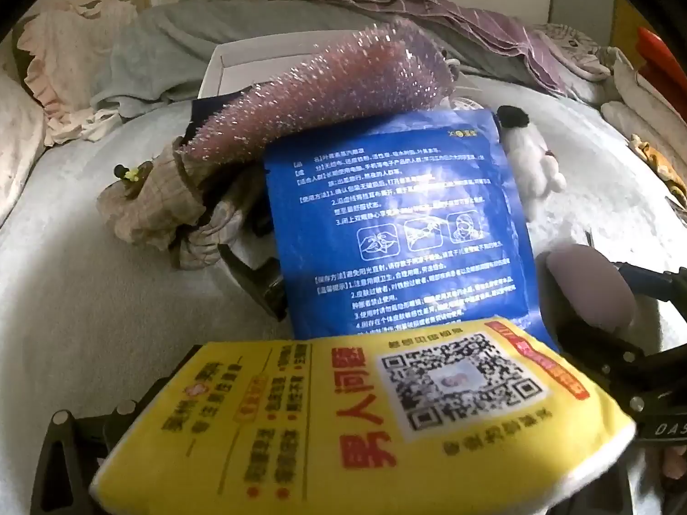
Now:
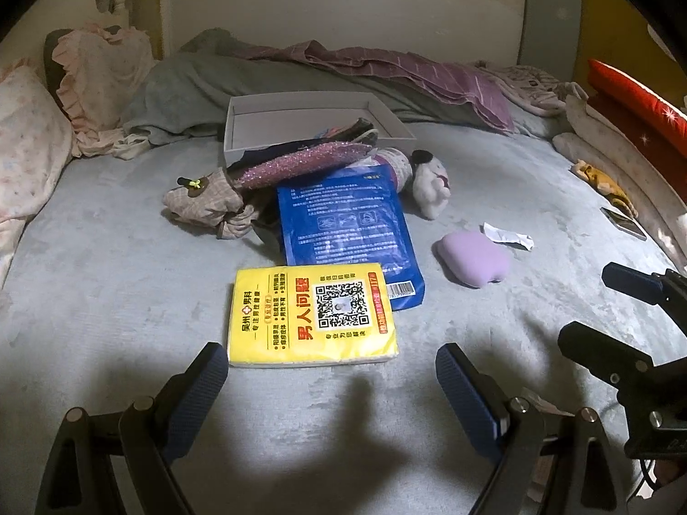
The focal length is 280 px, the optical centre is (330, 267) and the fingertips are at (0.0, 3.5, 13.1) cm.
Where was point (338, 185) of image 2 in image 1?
[399, 150]
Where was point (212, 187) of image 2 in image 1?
[151, 180]
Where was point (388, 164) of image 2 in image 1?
[485, 113]
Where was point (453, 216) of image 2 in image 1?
[553, 215]
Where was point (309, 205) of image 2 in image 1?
[338, 199]
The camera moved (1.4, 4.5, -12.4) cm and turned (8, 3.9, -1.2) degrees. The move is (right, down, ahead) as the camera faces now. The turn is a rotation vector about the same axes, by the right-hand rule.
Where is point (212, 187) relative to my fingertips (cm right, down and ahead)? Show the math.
In image 1: (151, 180)
Lens distortion: too large to triangulate
Depth ≈ 23.5 cm
Right of the camera ≈ -10.9 cm
Down from the camera ≈ -7.4 cm
From the fingertips = (right, down, depth) - fingertips = (-10.9, -7.4, 23.5) - (0.0, 3.5, 13.1) = (-10.9, -10.9, 10.4) cm
Would the fingertips close on that exact spot? no
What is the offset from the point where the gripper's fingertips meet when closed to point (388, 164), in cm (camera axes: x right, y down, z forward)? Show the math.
In image 1: (485, 113)
Lens distortion: too large to triangulate
Depth ≈ 23.6 cm
Right of the camera ≈ 5.2 cm
Down from the camera ≈ -9.2 cm
From the fingertips = (right, down, depth) - fingertips = (5.2, -9.2, 23.6) - (0.0, 3.5, 13.1) = (5.2, -12.7, 10.5) cm
Would the fingertips close on that exact spot? no
